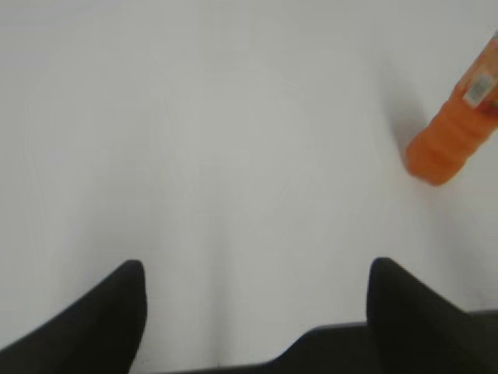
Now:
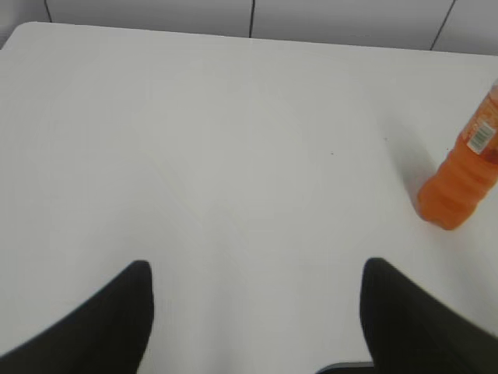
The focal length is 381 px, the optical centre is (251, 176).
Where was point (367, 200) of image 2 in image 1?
[354, 155]
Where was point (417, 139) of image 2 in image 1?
[410, 89]
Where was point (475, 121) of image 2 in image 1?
[475, 71]
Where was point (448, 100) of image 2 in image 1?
[445, 45]
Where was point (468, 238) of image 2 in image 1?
[455, 194]
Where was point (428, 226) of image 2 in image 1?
[416, 181]
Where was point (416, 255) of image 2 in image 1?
[402, 212]
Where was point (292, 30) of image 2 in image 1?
out of view
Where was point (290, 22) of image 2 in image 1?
out of view
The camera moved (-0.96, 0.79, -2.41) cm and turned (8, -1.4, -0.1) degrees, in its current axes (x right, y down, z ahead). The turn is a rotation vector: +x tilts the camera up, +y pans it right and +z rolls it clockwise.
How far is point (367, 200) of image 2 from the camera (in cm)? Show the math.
Match in image 1: (354, 155)
Lens distortion: small
Without the rotation = (354, 155) rotated by (-8, 1.4, 0.1) degrees = (364, 209)
Shift in y = 209 - 200 = 9 px, too small to triangulate
Depth ≈ 43.6 cm
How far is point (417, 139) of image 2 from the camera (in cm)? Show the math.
Match in image 1: (410, 89)
Lens distortion: small
Without the rotation = (410, 89) rotated by (-8, 1.4, 0.1) degrees = (418, 143)
Shift in y = 143 - 139 = 4 px, too small to triangulate
Depth ≈ 51.8 cm
